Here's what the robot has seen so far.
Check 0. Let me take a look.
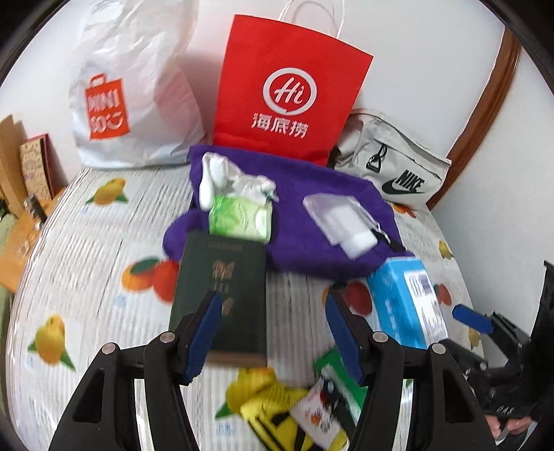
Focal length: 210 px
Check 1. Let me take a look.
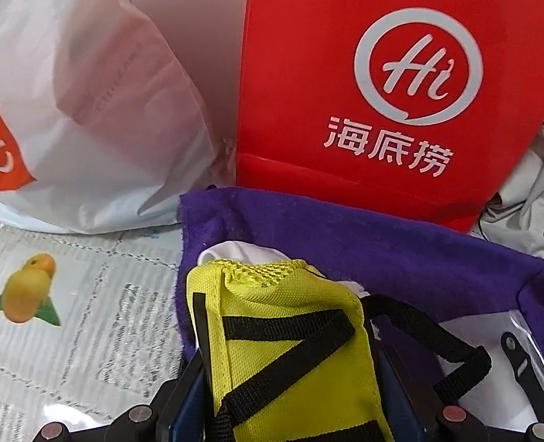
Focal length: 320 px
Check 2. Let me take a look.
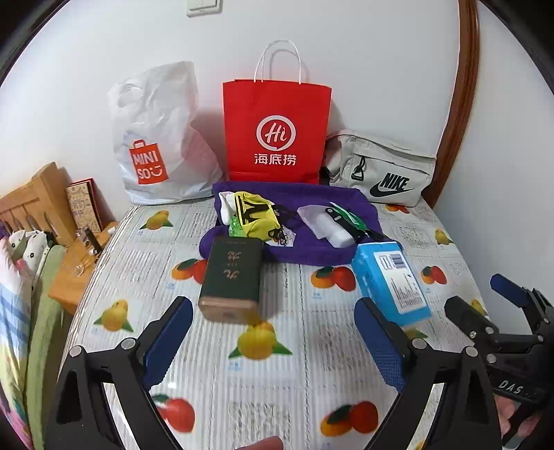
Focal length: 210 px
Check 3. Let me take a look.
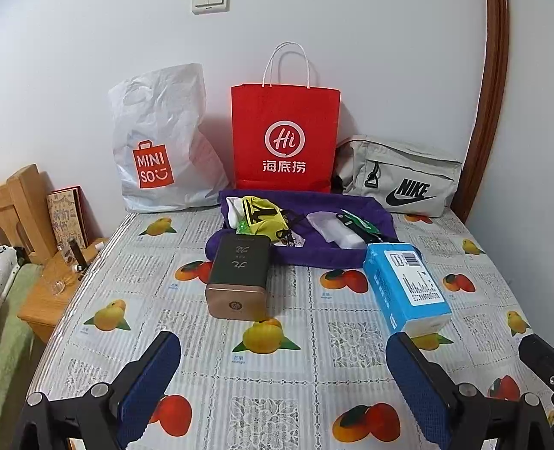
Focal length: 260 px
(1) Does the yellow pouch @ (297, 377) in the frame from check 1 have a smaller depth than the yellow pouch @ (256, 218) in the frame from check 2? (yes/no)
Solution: yes
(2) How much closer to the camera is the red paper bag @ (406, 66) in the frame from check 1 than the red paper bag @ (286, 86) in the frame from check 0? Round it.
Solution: 10 cm
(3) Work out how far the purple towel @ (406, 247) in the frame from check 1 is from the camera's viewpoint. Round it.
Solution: roughly 25 cm
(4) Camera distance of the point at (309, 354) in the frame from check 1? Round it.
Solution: roughly 10 cm
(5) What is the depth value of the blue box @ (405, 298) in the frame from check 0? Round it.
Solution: roughly 22 cm
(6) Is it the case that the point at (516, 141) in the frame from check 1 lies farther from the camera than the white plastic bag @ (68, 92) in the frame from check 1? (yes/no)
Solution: yes
